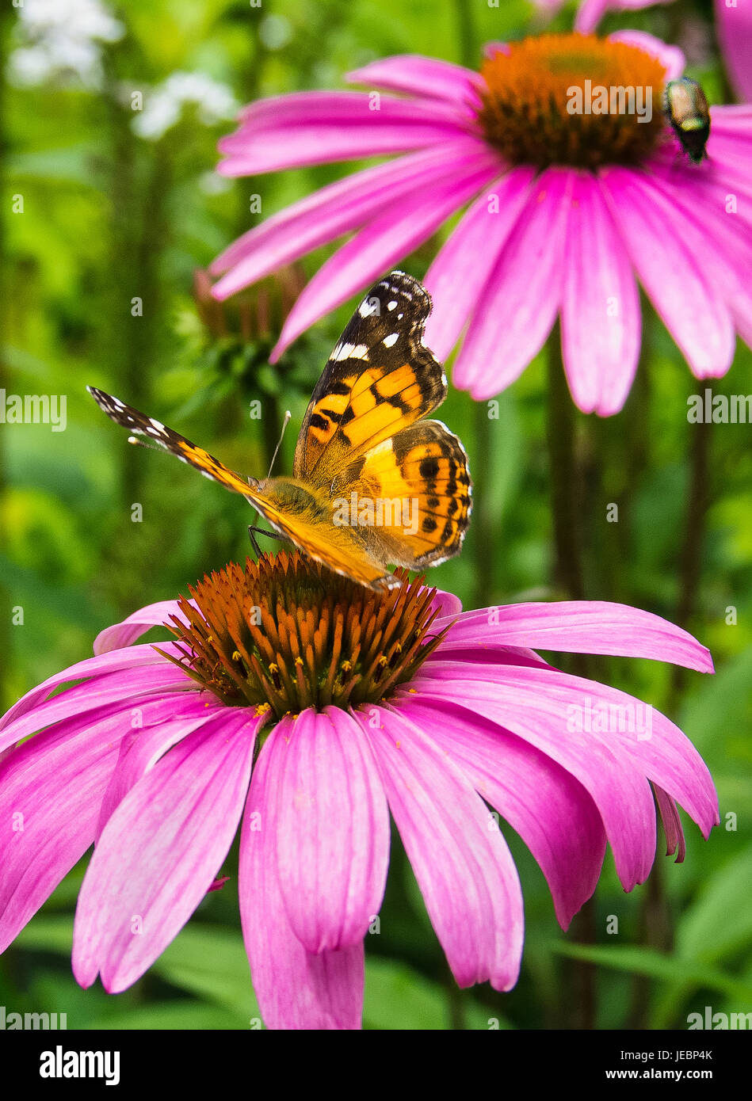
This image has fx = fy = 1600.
Of the flower disc florets @ x=301, y=635 and the iridescent beetle shell @ x=689, y=116, the one in front from the camera's view is the flower disc florets.
The purple petal @ x=276, y=940 has a depth from the camera of 170 mm.
The iridescent beetle shell @ x=689, y=116 measures 6 mm across.
A grasp on the purple petal @ x=276, y=940 requires a jaw opening of about 12 mm.
The object referred to as the flower disc florets @ x=301, y=635 is roughly 33 mm long.
The physical length of the iridescent beetle shell @ x=689, y=116 comes to roughly 13 mm.
